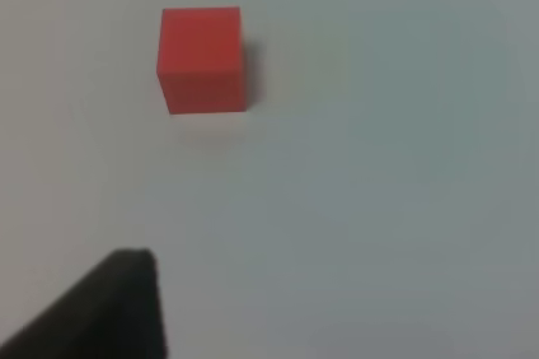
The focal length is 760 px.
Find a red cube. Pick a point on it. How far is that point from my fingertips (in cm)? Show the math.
Where the fingertips would meet: at (375, 283), depth ≈ 12.0 cm
Red cube: at (200, 68), depth ≈ 37.8 cm
Forward = object depth - fingertip depth = 37.8 - 12.0 = 25.8 cm
Right of the fingertips ≈ -7.7 cm
Down from the fingertips ≈ -4.0 cm
Distance = √(forward² + right² + down²) = √(25.8² + (-7.7)² + (-4.0)²) = 27.2 cm
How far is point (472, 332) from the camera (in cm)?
33.8
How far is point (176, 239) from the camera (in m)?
0.36
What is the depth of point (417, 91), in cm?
41.5
